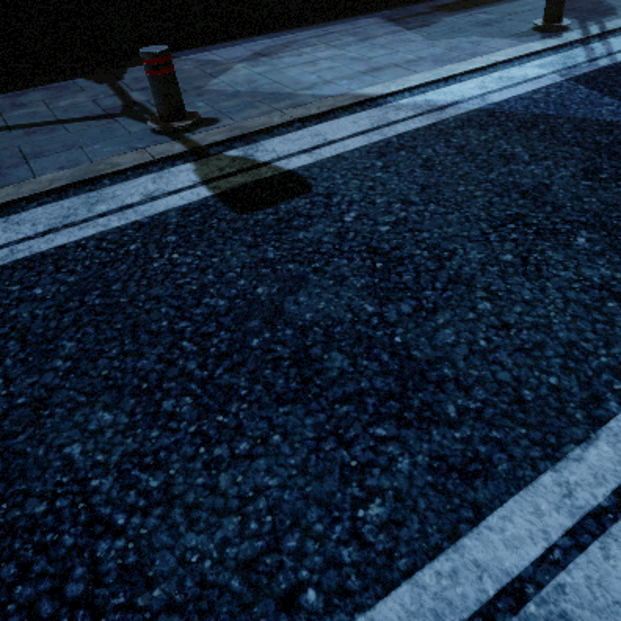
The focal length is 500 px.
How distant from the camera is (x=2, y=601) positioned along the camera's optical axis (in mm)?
1549

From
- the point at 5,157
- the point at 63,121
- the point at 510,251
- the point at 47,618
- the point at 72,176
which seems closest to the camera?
the point at 47,618

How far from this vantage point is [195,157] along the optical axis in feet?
13.7

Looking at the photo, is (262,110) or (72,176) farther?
(262,110)

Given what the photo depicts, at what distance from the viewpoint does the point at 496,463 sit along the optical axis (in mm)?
1676

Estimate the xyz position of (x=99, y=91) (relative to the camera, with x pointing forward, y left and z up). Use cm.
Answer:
(578, 219, 230)

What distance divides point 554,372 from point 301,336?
3.64ft

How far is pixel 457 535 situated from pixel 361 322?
1.10m

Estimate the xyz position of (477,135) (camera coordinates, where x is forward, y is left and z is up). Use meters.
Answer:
(3.95, -1.33, 1.37)

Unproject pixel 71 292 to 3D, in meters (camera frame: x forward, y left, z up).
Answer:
(2.82, 1.25, 0.08)

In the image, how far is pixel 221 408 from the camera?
2.04m

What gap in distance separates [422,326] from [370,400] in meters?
0.50

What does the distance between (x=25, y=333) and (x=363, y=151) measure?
2.59m

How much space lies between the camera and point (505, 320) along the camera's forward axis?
7.36 feet

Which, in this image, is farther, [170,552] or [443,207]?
[443,207]

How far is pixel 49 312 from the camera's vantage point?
2.69 metres

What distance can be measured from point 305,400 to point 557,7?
6.61 metres

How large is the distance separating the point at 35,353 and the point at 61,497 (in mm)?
880

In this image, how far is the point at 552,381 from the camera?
193cm

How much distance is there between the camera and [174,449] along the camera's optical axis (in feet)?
6.27

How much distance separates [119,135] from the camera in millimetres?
4656

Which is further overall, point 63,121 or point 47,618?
point 63,121

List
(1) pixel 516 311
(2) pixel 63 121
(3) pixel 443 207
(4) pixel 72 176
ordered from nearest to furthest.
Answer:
(1) pixel 516 311
(3) pixel 443 207
(4) pixel 72 176
(2) pixel 63 121
